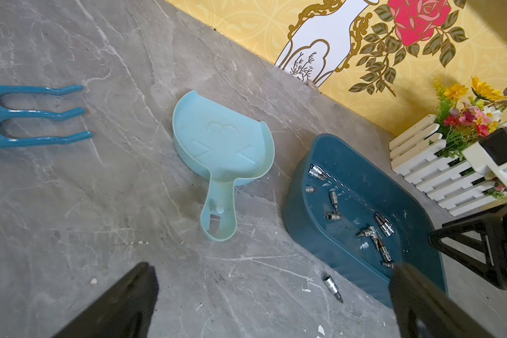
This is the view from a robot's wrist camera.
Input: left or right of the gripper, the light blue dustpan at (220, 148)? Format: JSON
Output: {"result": "left"}
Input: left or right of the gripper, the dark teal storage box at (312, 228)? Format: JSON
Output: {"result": "right"}
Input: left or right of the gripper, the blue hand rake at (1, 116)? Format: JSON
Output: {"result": "left"}
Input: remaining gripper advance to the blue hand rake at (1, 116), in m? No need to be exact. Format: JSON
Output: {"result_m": 0.15}
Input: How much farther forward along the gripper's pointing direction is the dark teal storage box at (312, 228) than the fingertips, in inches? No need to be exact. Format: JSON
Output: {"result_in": 6}
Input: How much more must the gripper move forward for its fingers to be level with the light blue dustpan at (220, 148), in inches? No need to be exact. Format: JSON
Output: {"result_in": 9}
